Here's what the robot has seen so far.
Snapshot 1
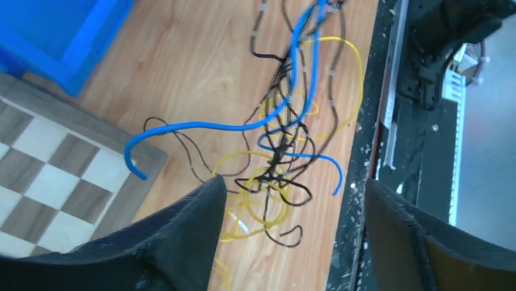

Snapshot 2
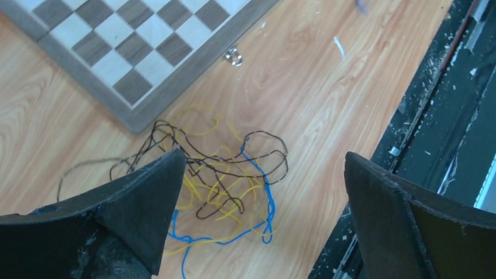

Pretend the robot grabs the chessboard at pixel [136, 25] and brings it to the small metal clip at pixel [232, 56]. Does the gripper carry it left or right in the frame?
right

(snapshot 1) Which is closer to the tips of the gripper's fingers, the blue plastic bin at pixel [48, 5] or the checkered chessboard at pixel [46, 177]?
checkered chessboard

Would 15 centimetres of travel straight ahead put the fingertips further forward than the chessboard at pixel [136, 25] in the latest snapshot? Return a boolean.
false

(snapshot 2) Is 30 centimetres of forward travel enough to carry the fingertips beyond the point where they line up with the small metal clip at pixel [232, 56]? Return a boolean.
true

